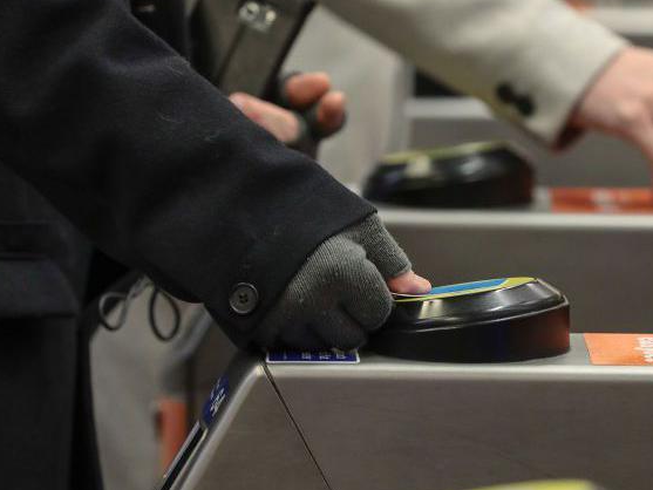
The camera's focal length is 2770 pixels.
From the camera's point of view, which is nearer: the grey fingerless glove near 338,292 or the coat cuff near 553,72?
The grey fingerless glove
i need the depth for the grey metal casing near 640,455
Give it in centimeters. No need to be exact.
Approximately 255cm
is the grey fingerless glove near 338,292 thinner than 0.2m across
Yes
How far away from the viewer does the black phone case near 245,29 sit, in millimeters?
Approximately 3211mm
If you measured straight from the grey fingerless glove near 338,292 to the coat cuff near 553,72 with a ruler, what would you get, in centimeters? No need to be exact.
Approximately 99cm
